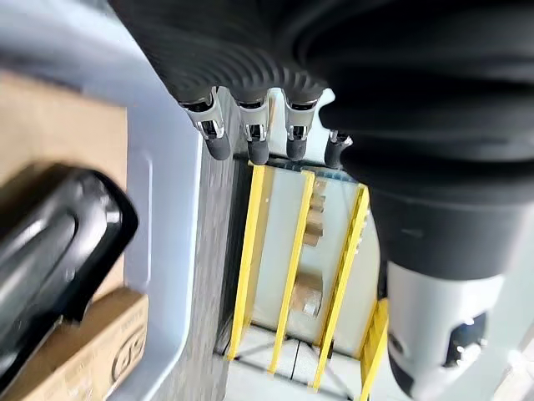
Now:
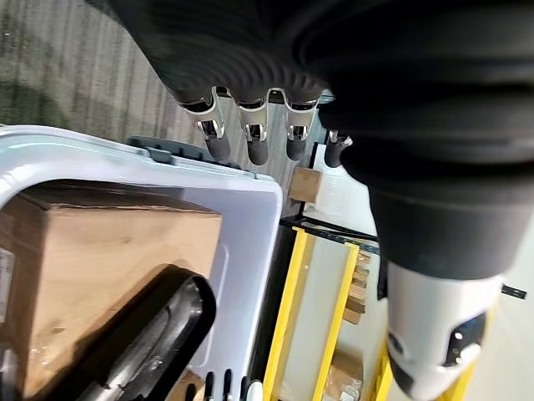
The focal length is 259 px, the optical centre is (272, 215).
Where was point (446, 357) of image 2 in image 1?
on the gripper
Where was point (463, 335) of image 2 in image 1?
on the gripper
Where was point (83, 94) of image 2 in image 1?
out of view
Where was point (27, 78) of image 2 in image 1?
out of view
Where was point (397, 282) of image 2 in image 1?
on the gripper
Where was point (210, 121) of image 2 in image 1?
on the gripper
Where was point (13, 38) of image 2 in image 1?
out of view
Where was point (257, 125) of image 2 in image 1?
on the gripper
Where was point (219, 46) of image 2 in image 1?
on the gripper
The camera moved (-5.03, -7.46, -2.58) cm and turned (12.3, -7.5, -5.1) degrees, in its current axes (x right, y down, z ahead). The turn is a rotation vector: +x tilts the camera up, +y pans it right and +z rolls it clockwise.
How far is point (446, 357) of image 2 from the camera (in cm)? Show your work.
Match in image 1: it moves with the camera, so can't triangulate
Depth ≈ 6.7 cm
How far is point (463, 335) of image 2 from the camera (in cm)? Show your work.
Match in image 1: it moves with the camera, so can't triangulate
Depth ≈ 6.4 cm
